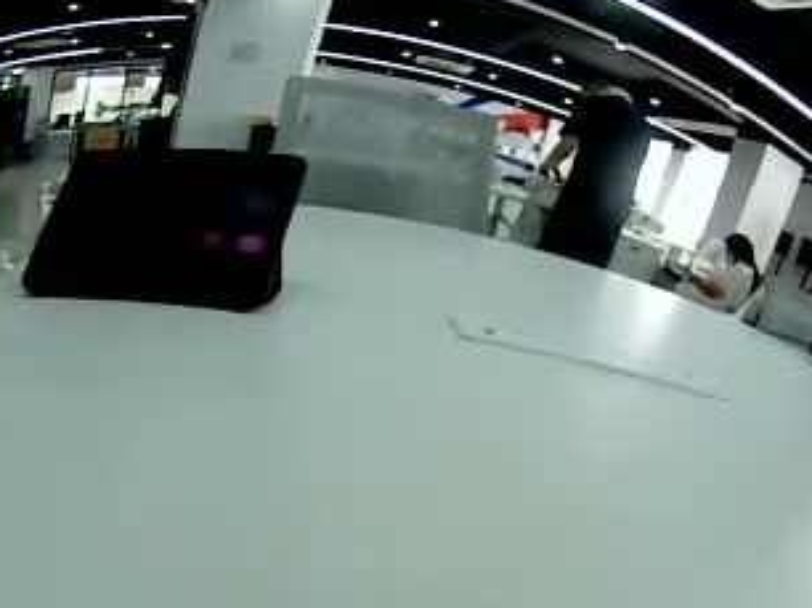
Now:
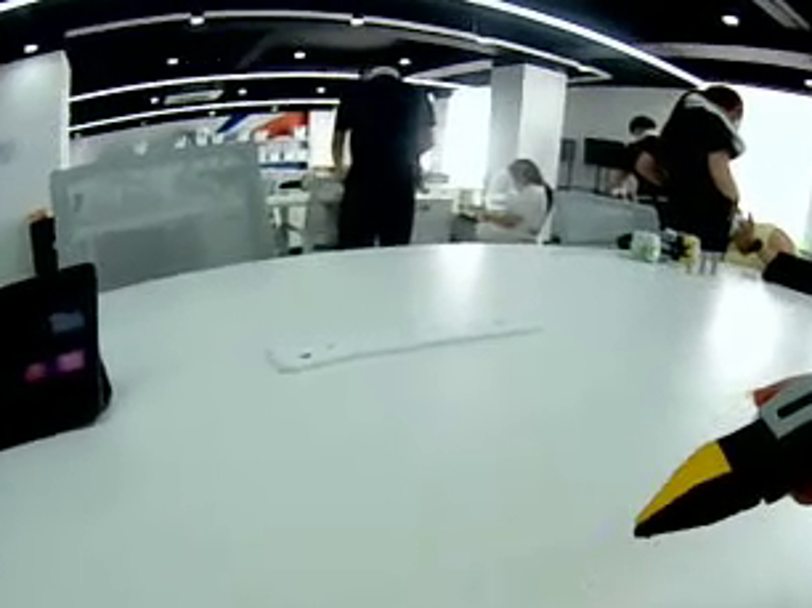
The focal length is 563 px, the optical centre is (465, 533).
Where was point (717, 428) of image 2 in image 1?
out of view
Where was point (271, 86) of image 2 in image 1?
[521, 80]
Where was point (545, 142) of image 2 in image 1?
[765, 226]
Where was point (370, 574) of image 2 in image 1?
[488, 573]
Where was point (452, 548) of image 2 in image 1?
[583, 580]
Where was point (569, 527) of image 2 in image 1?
[705, 606]
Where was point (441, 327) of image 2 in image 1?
[627, 358]
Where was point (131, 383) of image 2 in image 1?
[304, 290]
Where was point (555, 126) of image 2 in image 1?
[780, 215]
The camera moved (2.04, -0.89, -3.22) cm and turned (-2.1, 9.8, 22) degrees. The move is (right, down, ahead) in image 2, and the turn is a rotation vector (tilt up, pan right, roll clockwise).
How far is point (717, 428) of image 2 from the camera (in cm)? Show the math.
In image 1: out of view, so can't triangulate
Depth by eye ≈ 45.4 cm
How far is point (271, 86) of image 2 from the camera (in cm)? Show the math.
In image 1: (521, 80)
Lens distortion: too large to triangulate
Depth by eye ≈ 477.1 cm
